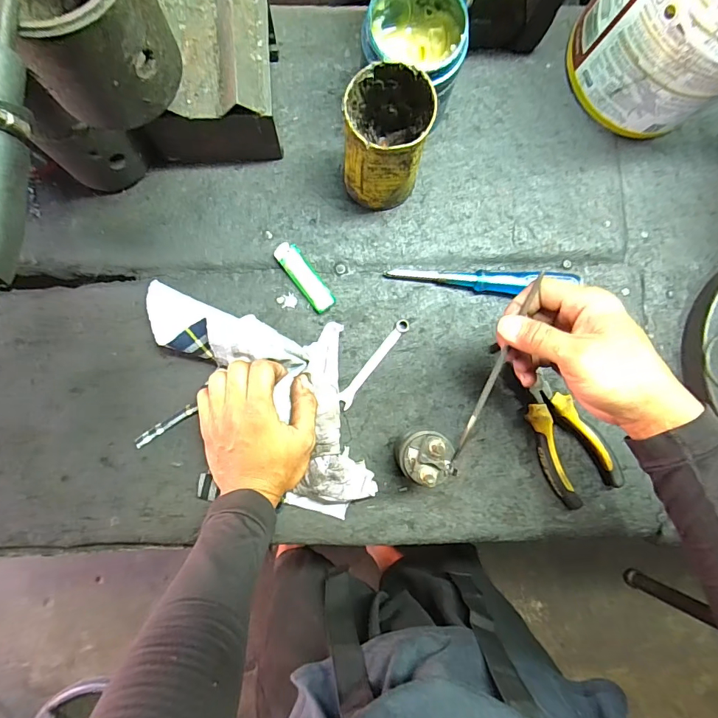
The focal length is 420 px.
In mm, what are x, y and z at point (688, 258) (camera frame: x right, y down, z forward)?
(356, -109, 458)

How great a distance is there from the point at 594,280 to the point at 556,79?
226 mm

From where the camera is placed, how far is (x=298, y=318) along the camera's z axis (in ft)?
1.431

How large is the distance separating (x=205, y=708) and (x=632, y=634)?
1.496 m

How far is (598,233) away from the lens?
1.487ft

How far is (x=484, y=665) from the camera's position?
397mm

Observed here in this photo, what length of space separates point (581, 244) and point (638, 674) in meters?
1.455

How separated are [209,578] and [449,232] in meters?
0.386

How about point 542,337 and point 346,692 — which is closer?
point 542,337

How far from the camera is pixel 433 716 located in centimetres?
30.7

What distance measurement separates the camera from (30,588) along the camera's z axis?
3.917 feet

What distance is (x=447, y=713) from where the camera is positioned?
0.310 metres

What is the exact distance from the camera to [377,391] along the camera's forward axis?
0.438 meters

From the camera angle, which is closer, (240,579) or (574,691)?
(240,579)

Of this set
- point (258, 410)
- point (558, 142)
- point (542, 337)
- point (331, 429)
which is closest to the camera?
point (542, 337)

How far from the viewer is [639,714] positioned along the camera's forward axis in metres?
1.284

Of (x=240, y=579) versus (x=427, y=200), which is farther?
(x=427, y=200)

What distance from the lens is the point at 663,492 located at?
0.303 meters

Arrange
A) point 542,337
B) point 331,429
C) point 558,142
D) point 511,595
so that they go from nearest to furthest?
point 542,337 → point 331,429 → point 558,142 → point 511,595

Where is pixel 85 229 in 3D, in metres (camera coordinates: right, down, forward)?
(-0.284, -0.134, 0.435)

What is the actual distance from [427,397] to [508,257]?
17.2cm

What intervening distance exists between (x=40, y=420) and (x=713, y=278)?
2.365ft

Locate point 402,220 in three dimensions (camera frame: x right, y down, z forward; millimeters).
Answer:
(45, -146, 447)
